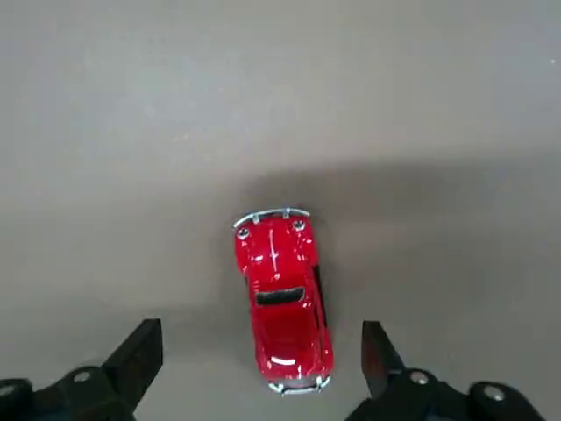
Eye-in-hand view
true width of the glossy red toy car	4.1 centimeters.
